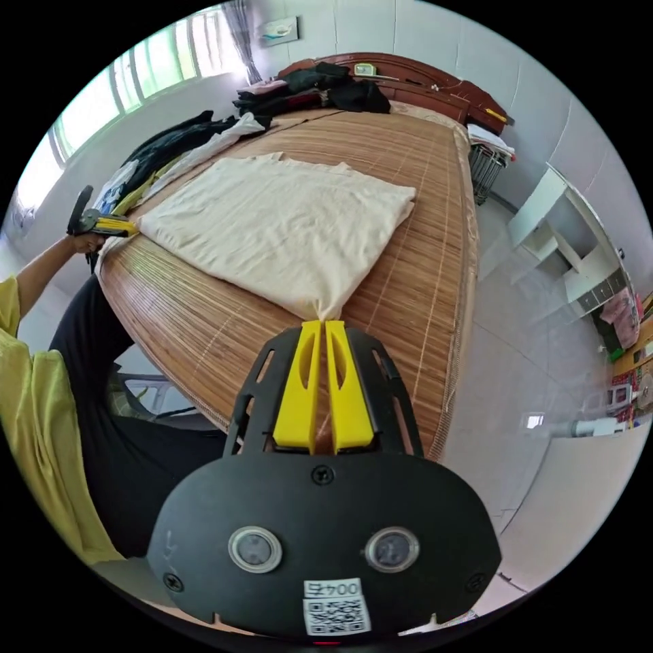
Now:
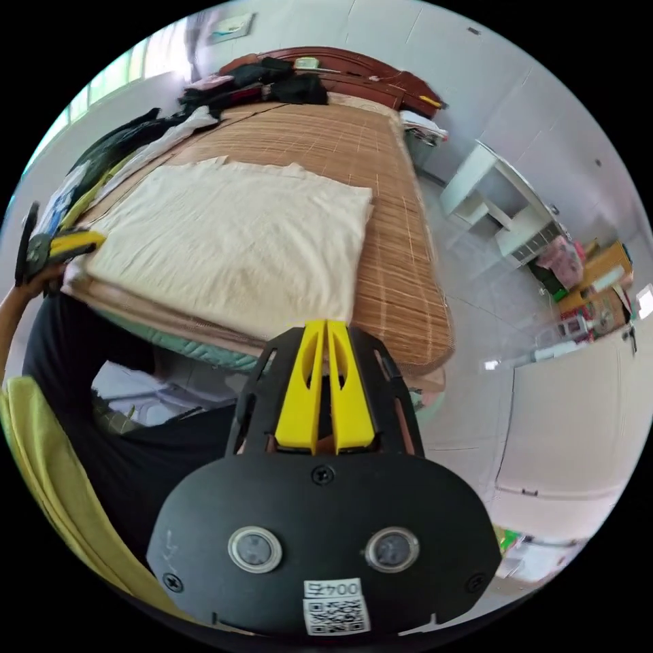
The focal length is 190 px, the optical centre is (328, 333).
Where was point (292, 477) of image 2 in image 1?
on the gripper
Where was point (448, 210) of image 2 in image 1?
[516, 241]
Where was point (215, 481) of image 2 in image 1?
on the gripper
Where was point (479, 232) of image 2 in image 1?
[548, 270]
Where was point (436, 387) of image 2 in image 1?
hidden
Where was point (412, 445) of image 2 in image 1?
on the gripper
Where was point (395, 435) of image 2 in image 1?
on the gripper
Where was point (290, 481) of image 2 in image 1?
on the gripper
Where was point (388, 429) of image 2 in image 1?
on the gripper
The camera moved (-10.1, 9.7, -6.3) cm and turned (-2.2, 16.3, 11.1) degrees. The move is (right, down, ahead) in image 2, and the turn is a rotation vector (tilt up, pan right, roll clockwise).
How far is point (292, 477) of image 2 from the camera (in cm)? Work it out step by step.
In image 1: it moves with the camera, so can't triangulate
Estimated depth ≈ 4.4 cm
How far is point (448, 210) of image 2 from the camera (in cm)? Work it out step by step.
In image 1: (516, 241)
Lens distortion: too large to triangulate
Estimated depth ≈ 149.9 cm
